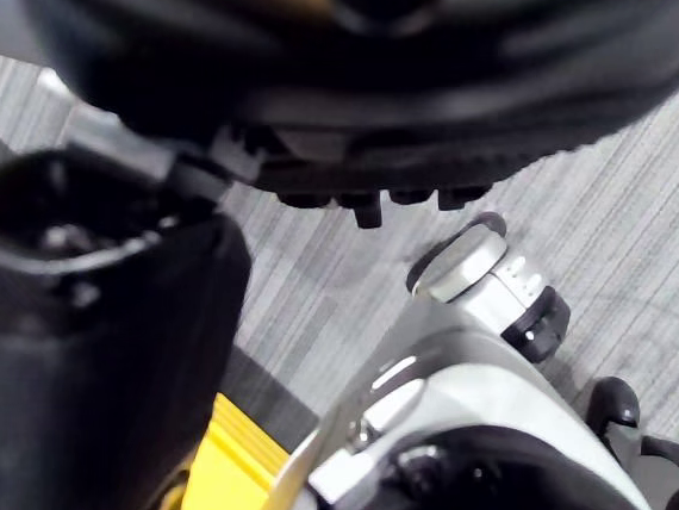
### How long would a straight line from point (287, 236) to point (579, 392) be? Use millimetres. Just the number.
579

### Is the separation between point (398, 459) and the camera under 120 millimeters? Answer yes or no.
yes

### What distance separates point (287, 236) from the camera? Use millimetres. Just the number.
718

